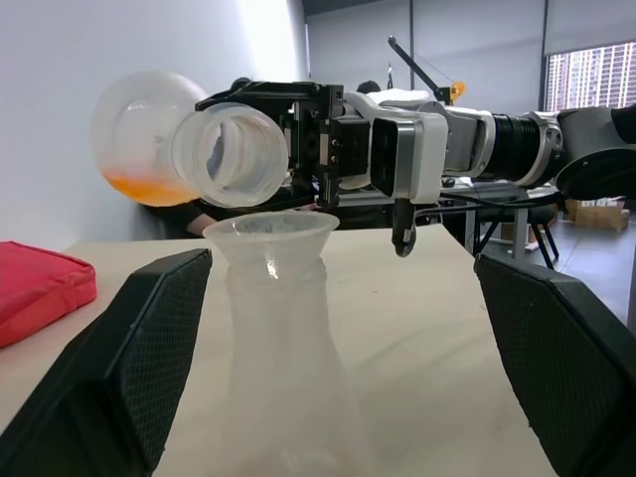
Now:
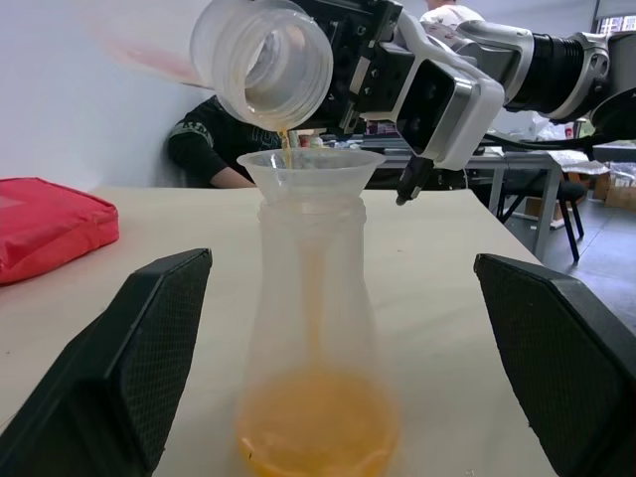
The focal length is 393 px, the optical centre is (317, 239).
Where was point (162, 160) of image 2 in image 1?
[139, 212]
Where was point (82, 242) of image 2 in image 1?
[59, 305]
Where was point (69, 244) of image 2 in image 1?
[45, 308]
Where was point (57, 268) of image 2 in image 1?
[33, 334]
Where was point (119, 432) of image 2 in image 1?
on the gripper
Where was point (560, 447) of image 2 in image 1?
on the gripper
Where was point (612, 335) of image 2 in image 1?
on the gripper
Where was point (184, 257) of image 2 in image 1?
on the gripper
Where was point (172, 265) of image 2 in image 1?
on the gripper
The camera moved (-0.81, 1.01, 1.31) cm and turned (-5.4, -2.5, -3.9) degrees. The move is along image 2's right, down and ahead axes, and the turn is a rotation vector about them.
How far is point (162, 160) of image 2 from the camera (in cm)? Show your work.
In image 1: (139, 212)
Lens distortion: small
Corrected for the turn = (139, 212) rotated by (5.4, 2.5, 3.9) degrees = (161, 164)
Parallax in y = 164 − 160 = 4 px, too small to triangulate
Estimated depth ≈ 104.4 cm
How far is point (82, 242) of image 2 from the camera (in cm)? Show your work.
In image 1: (59, 305)
Lens distortion: small
Corrected for the turn = (59, 305) rotated by (5.4, 2.5, 3.9) degrees = (83, 250)
Parallax in y = 250 − 242 = 8 px, too small to triangulate
Estimated depth ≈ 46.4 cm
